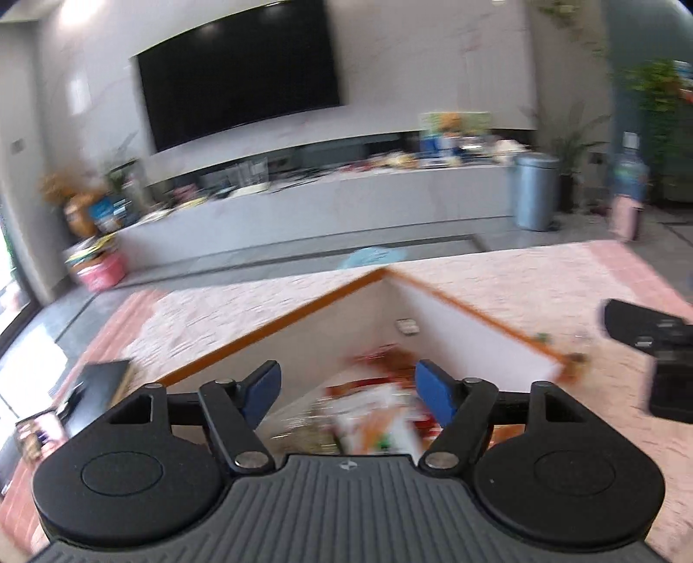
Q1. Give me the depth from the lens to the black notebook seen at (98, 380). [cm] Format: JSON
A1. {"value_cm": 37.8}

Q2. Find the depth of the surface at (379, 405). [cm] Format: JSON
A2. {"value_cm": 26.7}

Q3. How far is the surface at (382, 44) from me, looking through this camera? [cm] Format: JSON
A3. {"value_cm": 136.2}

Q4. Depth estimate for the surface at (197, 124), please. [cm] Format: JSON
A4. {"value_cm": 149.4}

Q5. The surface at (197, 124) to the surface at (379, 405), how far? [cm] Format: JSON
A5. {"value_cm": 181.6}

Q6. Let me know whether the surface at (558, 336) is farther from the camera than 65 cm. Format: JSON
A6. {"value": false}

